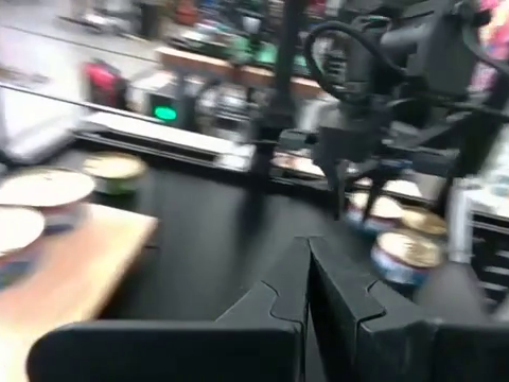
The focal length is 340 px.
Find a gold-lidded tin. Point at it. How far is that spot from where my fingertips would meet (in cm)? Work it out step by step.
Where the fingertips would meet: at (310, 254), depth ≈ 11.0 cm
Gold-lidded tin: at (51, 189), depth ≈ 38.4 cm
Forward = object depth - fingertip depth = 38.4 - 11.0 = 27.4 cm
Right of the fingertips ≈ -26.6 cm
Down from the fingertips ≈ -2.5 cm
Straight-line distance = √(forward² + right² + down²) = √(27.4² + (-26.6)² + (-2.5)²) = 38.3 cm
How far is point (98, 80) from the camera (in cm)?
259.7
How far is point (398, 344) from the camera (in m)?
0.046
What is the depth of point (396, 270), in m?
0.498
